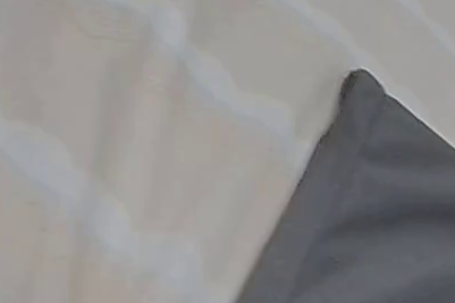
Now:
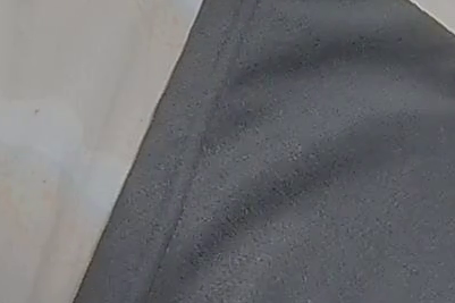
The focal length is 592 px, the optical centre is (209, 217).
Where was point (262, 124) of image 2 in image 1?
[345, 273]
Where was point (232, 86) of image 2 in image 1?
[324, 239]
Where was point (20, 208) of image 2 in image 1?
out of view
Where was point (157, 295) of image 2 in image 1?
out of view
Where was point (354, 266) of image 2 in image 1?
out of view
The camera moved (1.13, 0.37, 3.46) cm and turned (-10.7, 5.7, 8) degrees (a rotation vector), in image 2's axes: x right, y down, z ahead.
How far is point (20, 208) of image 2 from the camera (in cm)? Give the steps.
Same point in image 1: out of view, so can't triangulate
Depth: about 13.7 cm
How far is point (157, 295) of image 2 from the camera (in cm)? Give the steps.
Same point in image 1: out of view, so can't triangulate
Depth: about 14.6 cm
